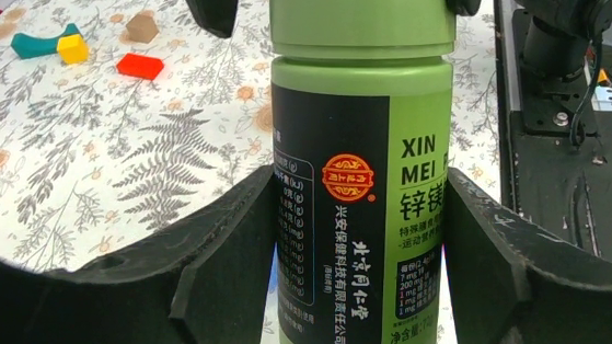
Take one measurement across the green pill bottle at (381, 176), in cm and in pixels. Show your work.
Actual size ~ 4.4 cm
Endpoints: (276, 176), (446, 176)
Size in the image = 446 - 276 = 170 px
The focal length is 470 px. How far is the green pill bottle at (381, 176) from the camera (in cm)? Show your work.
Distance from the camera = focal length * actual size / size in the image = 470 * 4.4 / 170 = 12.2 cm
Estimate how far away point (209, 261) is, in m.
0.080
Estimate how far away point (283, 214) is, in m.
0.126
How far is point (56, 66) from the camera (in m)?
0.594
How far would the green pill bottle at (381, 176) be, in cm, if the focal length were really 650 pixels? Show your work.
Distance from the camera = focal length * actual size / size in the image = 650 * 4.4 / 170 = 16.8 cm
